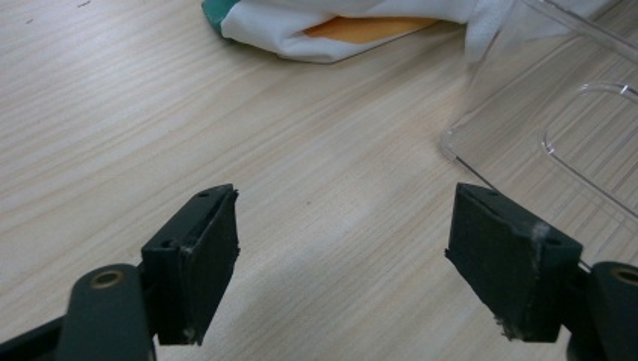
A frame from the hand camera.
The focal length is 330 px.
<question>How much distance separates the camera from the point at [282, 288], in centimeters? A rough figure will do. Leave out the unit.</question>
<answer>13</answer>
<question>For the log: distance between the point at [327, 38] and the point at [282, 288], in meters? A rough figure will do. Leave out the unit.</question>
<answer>0.14</answer>
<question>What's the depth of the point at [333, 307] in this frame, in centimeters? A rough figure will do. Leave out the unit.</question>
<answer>12</answer>
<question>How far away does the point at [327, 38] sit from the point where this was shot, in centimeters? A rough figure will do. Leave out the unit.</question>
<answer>18</answer>
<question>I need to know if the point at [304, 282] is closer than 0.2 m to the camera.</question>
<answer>yes</answer>
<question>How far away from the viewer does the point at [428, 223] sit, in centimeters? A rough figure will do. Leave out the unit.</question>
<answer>14</answer>
